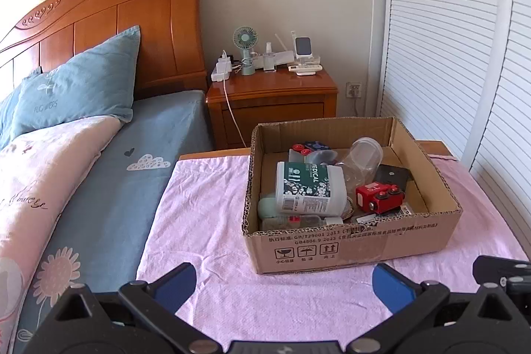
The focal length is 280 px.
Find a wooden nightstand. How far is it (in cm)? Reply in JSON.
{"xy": [273, 99], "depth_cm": 93.7}
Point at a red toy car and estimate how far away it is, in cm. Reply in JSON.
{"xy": [380, 197], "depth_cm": 32.9}
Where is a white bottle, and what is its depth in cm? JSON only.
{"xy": [310, 188], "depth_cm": 31.8}
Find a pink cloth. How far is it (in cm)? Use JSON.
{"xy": [214, 218], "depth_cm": 39.7}
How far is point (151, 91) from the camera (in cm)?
101.1
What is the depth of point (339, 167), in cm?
35.2
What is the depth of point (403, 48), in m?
0.97
